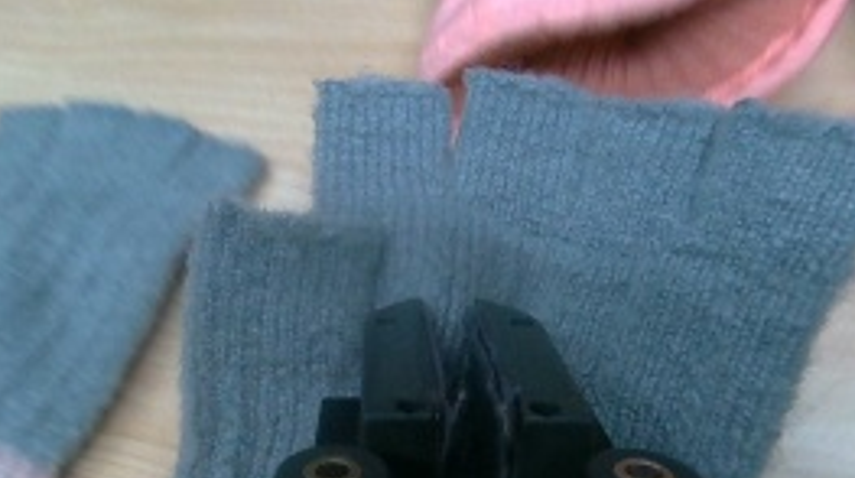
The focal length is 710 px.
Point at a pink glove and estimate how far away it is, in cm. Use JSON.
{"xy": [739, 24], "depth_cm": 16.2}
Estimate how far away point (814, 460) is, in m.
0.146
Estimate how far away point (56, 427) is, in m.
0.162
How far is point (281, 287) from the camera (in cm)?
10.2
